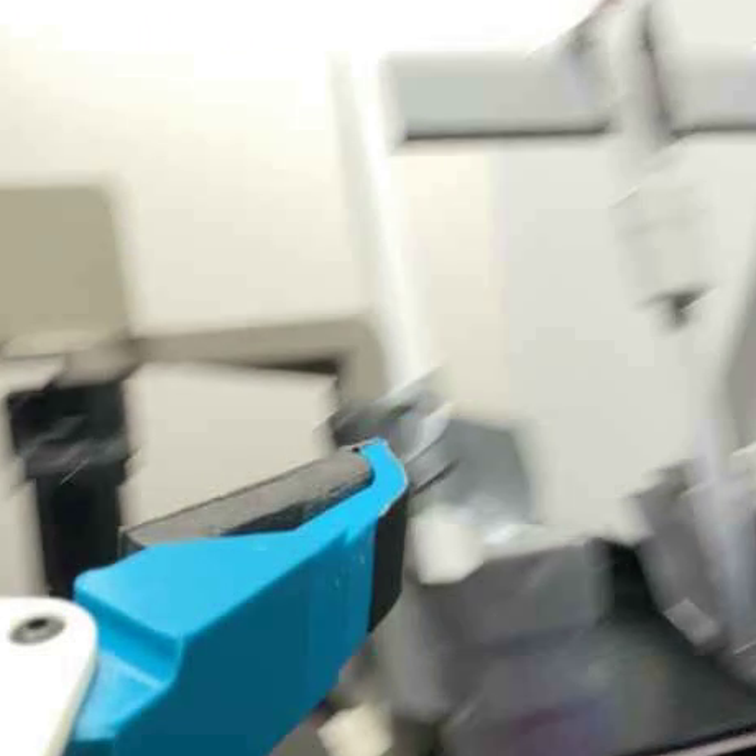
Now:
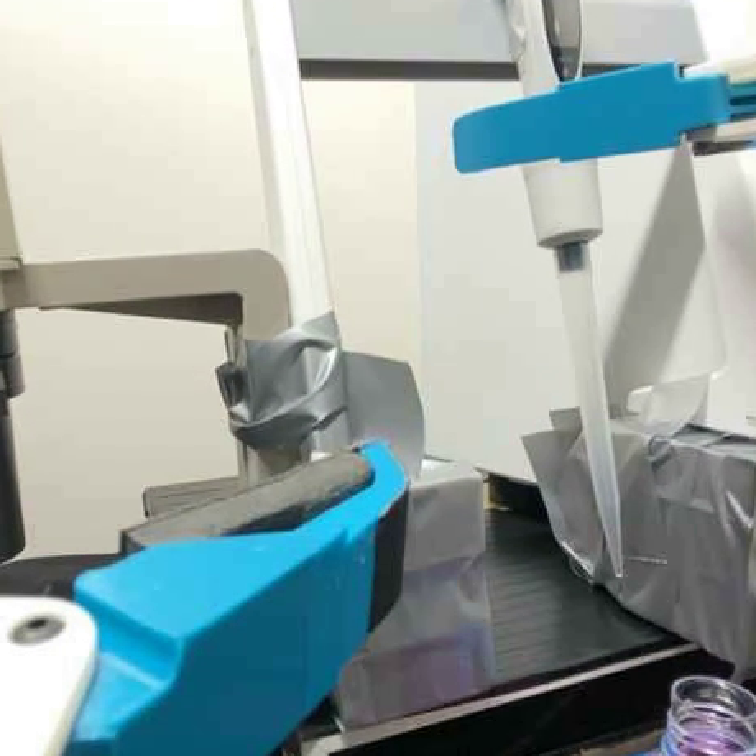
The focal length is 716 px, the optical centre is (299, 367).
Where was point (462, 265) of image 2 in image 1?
[548, 320]
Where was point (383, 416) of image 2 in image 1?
[490, 485]
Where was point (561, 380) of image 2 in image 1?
[658, 437]
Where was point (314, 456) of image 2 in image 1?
[418, 519]
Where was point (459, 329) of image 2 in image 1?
[546, 384]
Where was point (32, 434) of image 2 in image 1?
hidden
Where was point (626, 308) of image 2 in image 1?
[727, 363]
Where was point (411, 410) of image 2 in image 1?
[518, 474]
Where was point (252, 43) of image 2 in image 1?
[347, 121]
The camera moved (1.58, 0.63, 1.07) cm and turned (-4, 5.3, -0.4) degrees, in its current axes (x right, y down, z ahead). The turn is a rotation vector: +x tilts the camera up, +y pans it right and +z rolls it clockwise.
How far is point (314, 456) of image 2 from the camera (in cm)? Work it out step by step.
In image 1: (418, 519)
Lens distortion: small
With the camera's turn undone = (418, 519) rotated by (4, -5.3, 0.4) degrees = (349, 467)
Parallax in x = 349 - 314 = 35 px
Pixels from centre = 349 - 299 = 50 px
Depth = (focal length · move right - pixels from centre · move ahead) / parallax = (716 · 1.58 - 50 · 1.07) / 35 = (1131.28 - 53.5) / 35 = 1077.78 / 35 = 30.8 cm
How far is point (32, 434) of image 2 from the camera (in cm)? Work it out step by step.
In image 1: hidden, so can't triangulate
Depth ≈ 107.2 cm
